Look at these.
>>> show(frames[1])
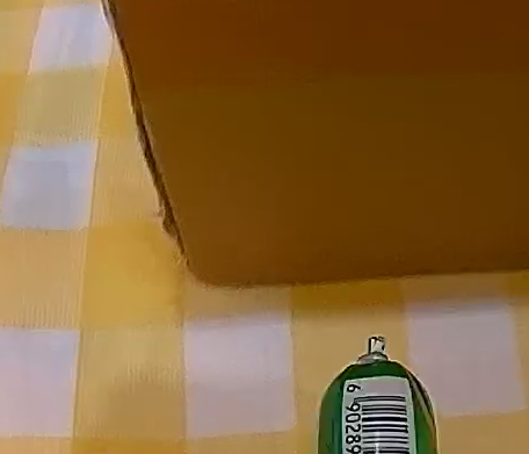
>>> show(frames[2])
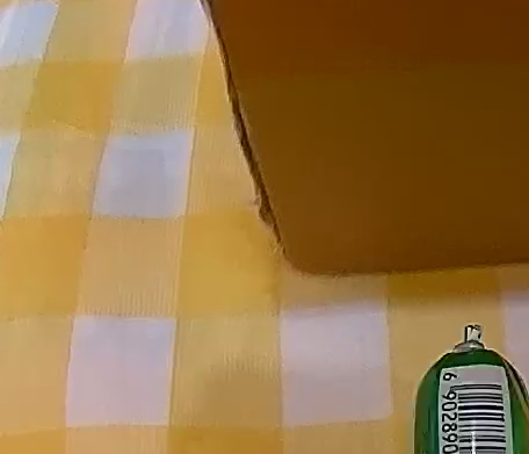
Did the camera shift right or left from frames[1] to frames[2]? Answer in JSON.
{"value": "left"}
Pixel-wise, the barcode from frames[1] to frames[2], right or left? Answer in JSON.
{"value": "right"}
